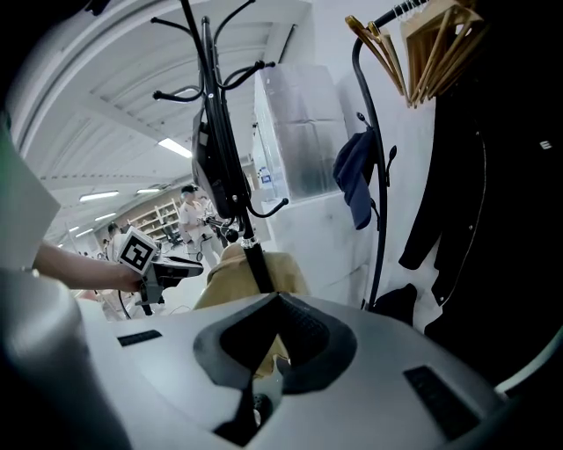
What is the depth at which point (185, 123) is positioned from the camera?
5.174 ft

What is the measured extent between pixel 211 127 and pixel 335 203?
1.742 ft

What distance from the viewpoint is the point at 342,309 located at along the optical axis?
0.075 m

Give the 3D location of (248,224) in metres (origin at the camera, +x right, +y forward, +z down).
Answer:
(-0.084, 0.331, -0.005)

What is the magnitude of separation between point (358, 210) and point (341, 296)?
716 millimetres

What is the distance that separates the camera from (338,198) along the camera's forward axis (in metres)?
0.564

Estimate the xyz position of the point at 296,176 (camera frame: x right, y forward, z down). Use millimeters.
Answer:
(62, 545, -215)

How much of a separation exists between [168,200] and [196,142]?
19.757ft

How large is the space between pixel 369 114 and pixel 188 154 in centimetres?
322.1

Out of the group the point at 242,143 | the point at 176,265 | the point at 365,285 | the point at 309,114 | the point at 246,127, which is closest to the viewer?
the point at 176,265

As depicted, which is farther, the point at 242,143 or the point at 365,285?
the point at 242,143

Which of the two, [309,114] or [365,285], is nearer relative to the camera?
[309,114]

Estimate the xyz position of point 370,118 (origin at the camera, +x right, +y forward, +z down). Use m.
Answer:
(0.259, 0.278, -0.315)

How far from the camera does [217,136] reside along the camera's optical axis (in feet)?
0.777

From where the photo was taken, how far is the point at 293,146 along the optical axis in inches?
19.87

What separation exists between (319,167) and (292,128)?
0.204 m

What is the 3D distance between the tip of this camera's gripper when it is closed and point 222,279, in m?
0.302

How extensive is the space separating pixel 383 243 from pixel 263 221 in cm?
82.0

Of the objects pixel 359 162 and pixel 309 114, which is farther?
pixel 309 114

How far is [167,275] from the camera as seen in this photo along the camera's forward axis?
0.231 metres

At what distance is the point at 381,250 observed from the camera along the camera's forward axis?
395 mm

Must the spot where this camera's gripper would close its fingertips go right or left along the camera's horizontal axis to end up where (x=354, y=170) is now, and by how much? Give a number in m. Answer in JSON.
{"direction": "right", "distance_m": 0.203}

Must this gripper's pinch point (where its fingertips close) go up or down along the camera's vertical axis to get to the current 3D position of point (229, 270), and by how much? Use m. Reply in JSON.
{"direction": "down", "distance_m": 0.072}

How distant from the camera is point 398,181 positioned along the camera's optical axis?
0.445 meters

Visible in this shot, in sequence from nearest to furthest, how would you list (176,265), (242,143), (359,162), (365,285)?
(176,265), (359,162), (365,285), (242,143)

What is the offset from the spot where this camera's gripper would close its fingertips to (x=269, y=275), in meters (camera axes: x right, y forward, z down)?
(-0.029, 0.280, 0.095)

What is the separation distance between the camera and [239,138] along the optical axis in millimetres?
3156
